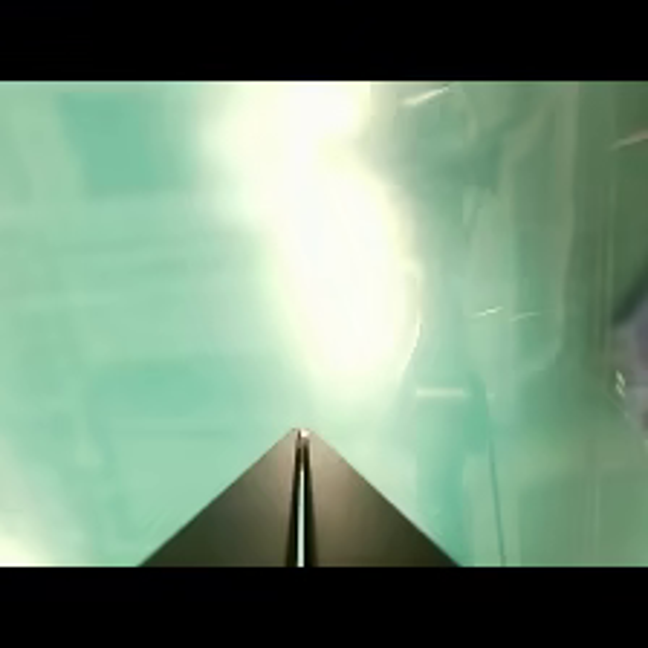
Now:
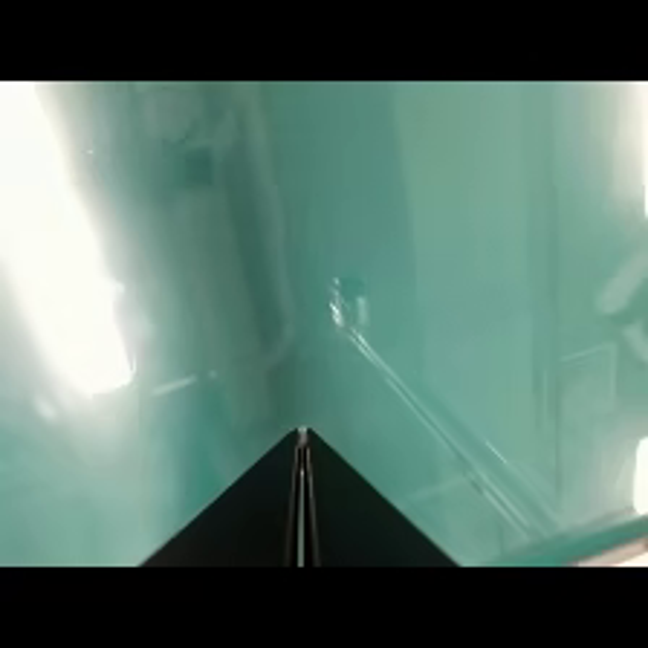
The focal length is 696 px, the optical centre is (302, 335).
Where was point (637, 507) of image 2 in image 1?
out of view
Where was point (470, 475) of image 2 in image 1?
out of view
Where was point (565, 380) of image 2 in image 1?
out of view
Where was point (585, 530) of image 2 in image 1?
out of view
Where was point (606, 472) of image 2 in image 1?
out of view
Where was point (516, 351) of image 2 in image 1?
out of view
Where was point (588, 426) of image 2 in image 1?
out of view
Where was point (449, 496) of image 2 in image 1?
out of view
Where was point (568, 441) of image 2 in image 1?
out of view
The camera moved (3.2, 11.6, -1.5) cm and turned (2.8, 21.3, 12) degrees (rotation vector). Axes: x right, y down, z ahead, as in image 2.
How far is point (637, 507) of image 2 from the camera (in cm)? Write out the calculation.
Same point in image 1: out of view, so can't triangulate
Depth ≈ 51.3 cm
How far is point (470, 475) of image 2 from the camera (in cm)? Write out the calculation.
Same point in image 1: out of view, so can't triangulate
Depth ≈ 46.9 cm
